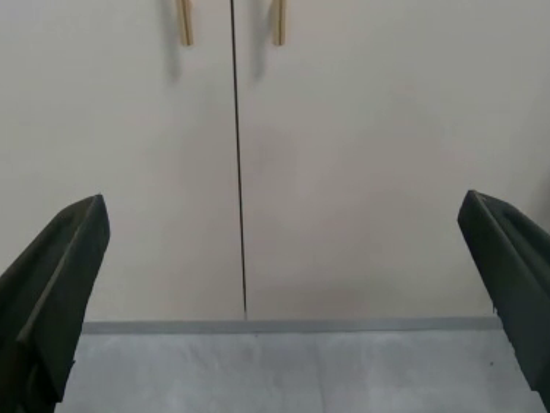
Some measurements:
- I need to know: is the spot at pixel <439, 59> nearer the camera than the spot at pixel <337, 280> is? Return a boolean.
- True
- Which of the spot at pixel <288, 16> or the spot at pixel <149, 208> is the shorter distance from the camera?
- It looks like the spot at pixel <288, 16> is nearer.
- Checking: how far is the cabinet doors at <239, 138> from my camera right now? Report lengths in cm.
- That's 52.1 cm.
